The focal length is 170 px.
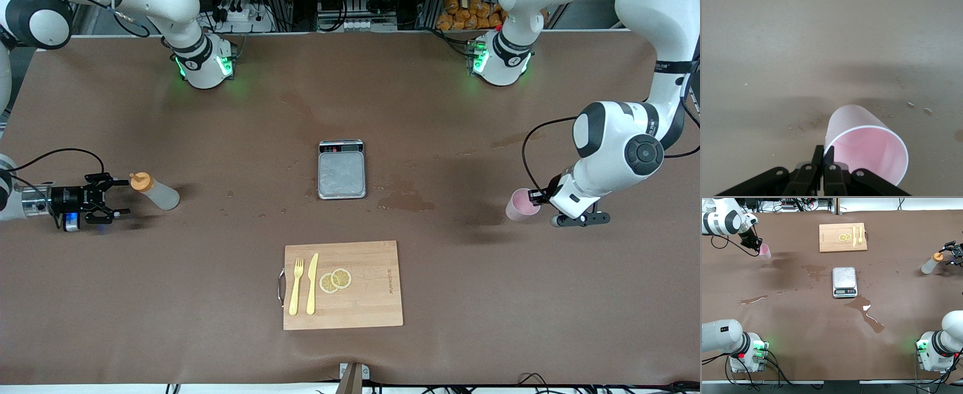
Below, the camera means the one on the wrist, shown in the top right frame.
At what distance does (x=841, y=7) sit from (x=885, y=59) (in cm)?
10.7

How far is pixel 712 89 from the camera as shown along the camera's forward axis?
279 mm

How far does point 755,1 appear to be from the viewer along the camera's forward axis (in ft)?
0.814

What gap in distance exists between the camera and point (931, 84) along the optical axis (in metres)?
0.283

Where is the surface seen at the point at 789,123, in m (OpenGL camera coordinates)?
(-0.076, -0.046, -0.297)

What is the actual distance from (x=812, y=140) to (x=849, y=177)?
0.647 ft

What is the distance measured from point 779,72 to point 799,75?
33 millimetres

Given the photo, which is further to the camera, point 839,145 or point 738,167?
point 738,167

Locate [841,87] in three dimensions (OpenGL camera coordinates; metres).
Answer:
(0.014, 0.017, -0.282)

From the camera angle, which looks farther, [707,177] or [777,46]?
[707,177]

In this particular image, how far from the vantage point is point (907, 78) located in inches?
11.01

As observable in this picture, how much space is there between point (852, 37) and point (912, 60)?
0.108 metres

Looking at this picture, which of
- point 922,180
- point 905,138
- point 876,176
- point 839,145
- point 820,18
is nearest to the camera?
point 876,176

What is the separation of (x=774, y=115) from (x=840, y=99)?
11.8 cm

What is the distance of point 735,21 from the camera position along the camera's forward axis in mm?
254

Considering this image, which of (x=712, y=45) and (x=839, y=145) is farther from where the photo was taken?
(x=712, y=45)

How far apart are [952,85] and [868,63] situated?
0.505ft

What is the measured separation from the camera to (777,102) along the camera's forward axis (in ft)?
0.940

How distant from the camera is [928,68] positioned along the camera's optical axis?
0.905 feet

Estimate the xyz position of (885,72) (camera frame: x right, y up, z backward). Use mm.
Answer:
(89, 42, -277)

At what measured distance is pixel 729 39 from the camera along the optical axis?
0.260 meters

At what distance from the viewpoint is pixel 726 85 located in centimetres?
27.8

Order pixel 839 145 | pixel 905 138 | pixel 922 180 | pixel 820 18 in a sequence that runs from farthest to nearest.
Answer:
1. pixel 922 180
2. pixel 905 138
3. pixel 820 18
4. pixel 839 145
